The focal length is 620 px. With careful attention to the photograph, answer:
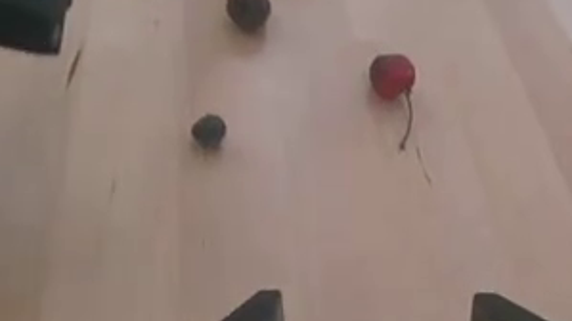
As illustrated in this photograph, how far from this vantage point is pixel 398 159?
0.977ft

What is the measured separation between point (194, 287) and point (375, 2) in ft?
0.748

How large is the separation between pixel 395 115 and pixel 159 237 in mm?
138

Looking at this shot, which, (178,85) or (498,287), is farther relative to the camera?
(178,85)

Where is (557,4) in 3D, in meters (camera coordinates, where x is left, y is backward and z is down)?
(-0.183, -0.421, -0.104)

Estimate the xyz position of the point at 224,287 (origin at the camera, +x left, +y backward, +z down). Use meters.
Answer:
(0.023, -0.236, 0.049)

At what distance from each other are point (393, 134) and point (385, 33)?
3.31 inches

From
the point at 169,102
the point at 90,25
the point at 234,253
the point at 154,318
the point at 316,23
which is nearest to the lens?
the point at 154,318

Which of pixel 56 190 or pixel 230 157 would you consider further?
pixel 230 157

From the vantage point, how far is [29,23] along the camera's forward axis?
0.199m

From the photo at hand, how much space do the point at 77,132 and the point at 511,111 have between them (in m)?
0.221

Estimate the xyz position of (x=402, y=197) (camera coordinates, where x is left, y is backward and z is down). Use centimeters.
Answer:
(-5.3, -28.1, 1.7)

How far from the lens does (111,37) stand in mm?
330

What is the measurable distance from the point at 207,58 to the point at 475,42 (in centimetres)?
16.1

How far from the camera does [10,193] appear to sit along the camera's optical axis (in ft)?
0.832

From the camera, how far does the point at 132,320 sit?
0.222 m

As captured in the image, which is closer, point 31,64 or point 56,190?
point 56,190

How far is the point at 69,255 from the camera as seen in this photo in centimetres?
23.7

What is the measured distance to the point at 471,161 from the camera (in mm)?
304

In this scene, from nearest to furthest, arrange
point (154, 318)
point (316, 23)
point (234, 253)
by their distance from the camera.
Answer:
point (154, 318), point (234, 253), point (316, 23)

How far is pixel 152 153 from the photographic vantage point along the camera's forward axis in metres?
0.279

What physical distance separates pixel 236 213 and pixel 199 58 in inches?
3.99

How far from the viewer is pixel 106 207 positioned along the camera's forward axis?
0.256m
